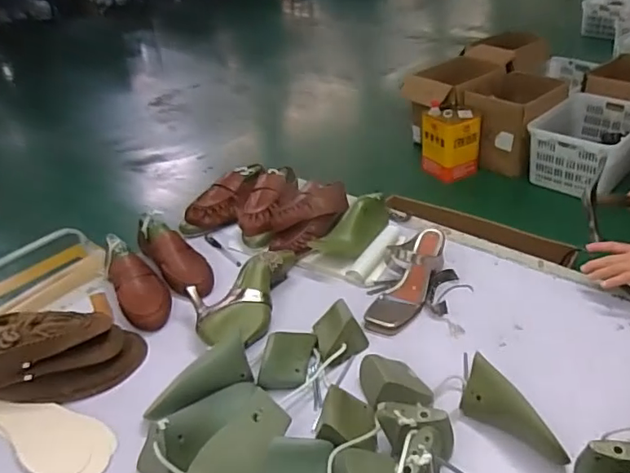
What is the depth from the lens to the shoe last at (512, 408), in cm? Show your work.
Opposite edges: (468, 369), (568, 464)
Actual size parallel to the image plane ≈ 19.0 cm
Size in pixels = √((568 - 468)² + (464 - 369)²) = 138 px
Focal length ≈ 530 px
Distance from the camera = focal length × actual size / size in pixels = 530 × 19.0 / 138 = 73.0 cm
